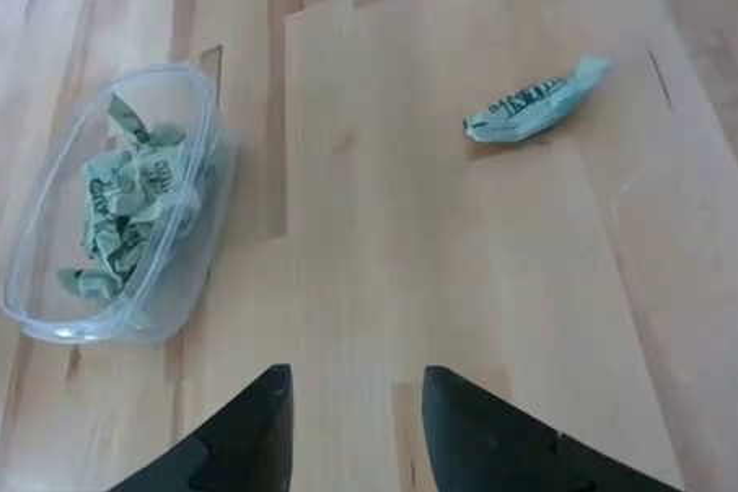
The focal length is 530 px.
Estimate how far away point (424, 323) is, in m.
0.211
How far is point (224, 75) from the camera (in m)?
0.323
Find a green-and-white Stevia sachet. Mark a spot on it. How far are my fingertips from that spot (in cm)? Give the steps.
Where the fingertips would meet: at (360, 389), depth ≈ 11.0 cm
Green-and-white Stevia sachet: at (528, 111), depth ≈ 21.9 cm
Forward = object depth - fingertip depth = 21.9 - 11.0 = 10.9 cm
Right of the fingertips ≈ 8.1 cm
Down from the fingertips ≈ -9.6 cm
Straight-line distance = √(forward² + right² + down²) = √(10.9² + 8.1² + (-9.6)²) = 16.6 cm
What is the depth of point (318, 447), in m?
0.210
